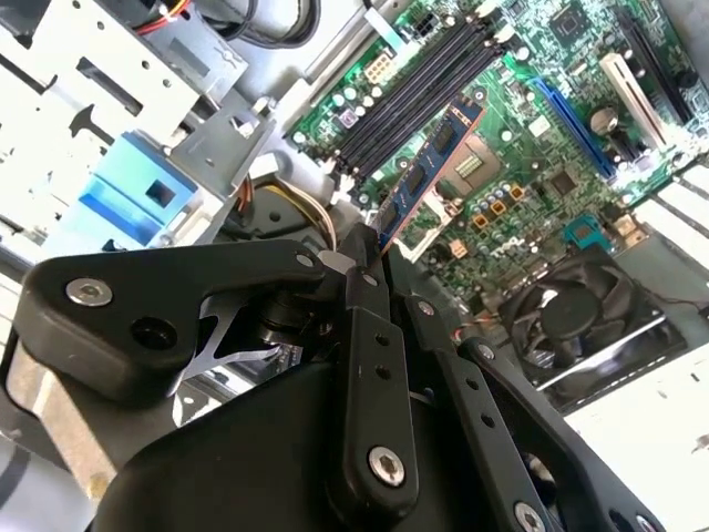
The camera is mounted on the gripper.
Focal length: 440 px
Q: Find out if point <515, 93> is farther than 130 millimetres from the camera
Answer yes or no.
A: Yes
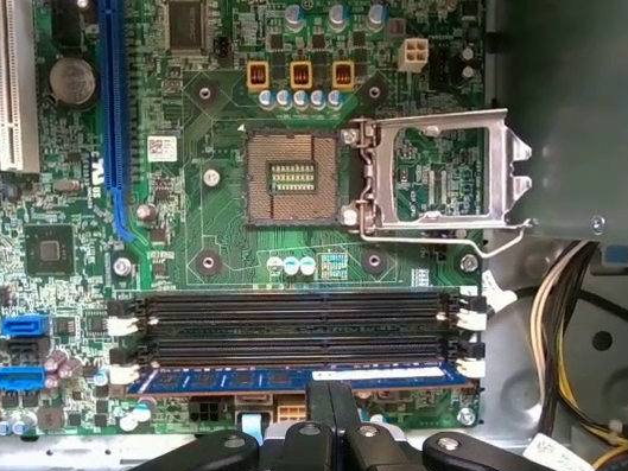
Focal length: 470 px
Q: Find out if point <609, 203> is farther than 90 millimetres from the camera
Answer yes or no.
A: Yes
